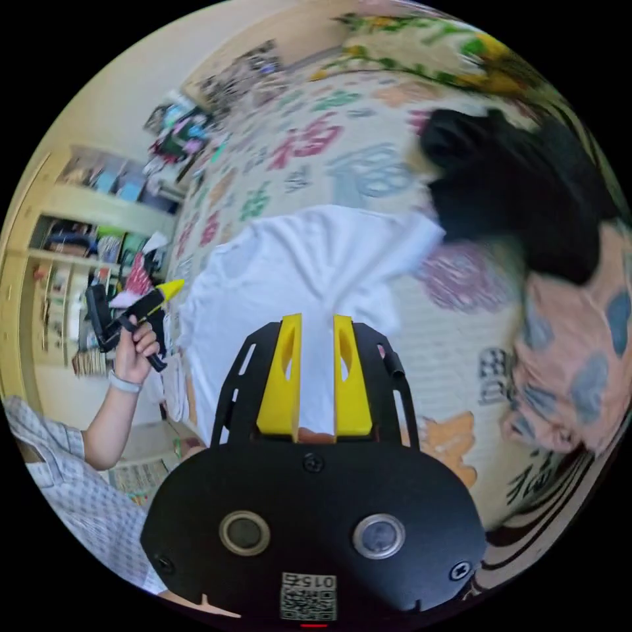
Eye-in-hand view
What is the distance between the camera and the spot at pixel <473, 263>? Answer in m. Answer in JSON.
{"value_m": 0.173}
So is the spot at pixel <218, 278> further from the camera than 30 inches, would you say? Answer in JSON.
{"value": false}
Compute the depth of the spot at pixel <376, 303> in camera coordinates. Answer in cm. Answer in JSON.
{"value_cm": 23.4}
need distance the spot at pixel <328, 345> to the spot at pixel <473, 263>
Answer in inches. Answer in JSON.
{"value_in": 8.8}
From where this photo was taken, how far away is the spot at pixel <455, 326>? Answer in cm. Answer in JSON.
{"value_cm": 18.3}
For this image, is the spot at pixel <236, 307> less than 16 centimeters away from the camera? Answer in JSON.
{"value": false}
